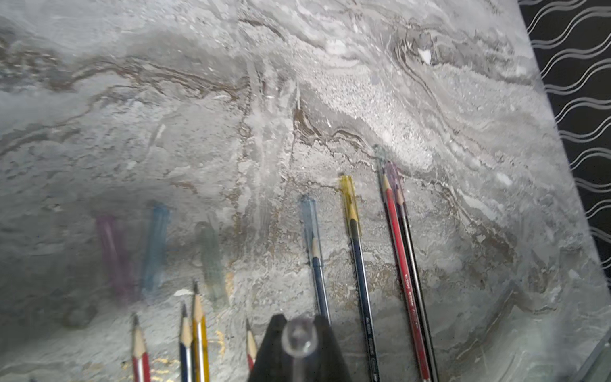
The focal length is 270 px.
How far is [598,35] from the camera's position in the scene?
1.342 feet

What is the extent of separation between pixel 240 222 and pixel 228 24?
0.452 ft

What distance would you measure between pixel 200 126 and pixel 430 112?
240mm

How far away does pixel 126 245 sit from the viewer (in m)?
0.149

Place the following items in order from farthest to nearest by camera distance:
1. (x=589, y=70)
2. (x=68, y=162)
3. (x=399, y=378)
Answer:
(x=589, y=70) > (x=399, y=378) > (x=68, y=162)

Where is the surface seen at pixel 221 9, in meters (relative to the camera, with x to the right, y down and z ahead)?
(-0.062, -0.127, 0.196)

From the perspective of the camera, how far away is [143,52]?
0.167 meters

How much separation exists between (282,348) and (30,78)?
181 millimetres

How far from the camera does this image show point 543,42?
468mm

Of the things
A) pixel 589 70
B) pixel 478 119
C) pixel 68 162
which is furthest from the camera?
pixel 589 70

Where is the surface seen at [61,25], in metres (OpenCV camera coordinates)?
(-0.139, -0.088, 0.148)

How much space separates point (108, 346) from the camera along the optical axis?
140 mm

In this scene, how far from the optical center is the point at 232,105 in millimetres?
190

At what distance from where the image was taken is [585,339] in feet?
1.204

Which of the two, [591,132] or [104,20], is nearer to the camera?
[104,20]

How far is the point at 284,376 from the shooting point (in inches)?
2.97

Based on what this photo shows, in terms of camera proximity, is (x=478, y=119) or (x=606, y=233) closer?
(x=478, y=119)

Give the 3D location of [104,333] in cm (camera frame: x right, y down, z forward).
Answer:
(-10.3, 6.8, 14.0)

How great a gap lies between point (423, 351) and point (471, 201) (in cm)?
15.9

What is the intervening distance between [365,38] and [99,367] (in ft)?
0.996

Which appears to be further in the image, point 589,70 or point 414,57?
point 589,70

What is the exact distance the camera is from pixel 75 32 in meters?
0.151

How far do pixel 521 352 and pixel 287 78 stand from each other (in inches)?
14.17
